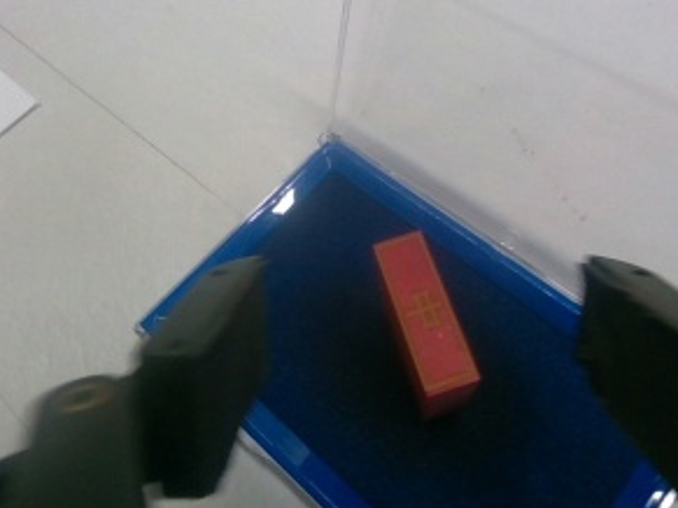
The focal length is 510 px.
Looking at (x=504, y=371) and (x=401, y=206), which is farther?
(x=401, y=206)

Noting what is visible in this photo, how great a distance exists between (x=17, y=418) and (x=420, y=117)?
165 millimetres

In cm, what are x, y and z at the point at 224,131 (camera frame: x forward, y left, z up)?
(19.6, 4.3, 4.6)

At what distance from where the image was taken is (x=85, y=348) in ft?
0.545

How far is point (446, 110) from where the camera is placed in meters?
0.186

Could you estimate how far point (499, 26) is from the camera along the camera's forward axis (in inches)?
7.90

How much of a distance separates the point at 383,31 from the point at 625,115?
100 millimetres

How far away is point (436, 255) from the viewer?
0.486 feet

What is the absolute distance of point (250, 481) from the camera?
0.142 metres

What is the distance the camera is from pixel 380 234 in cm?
15.2

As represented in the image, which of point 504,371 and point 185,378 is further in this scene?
point 504,371

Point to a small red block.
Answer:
(425, 325)

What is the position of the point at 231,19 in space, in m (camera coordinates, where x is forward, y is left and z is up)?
(0.223, 0.046, 0.101)

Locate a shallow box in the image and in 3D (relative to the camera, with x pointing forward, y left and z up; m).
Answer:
[534,446], at (0.121, -0.049, -0.048)

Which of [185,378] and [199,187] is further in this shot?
[199,187]

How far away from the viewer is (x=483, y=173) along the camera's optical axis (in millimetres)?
172

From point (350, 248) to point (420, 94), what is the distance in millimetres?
76

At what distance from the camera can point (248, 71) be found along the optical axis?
0.684 ft

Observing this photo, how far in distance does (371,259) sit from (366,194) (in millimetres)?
22
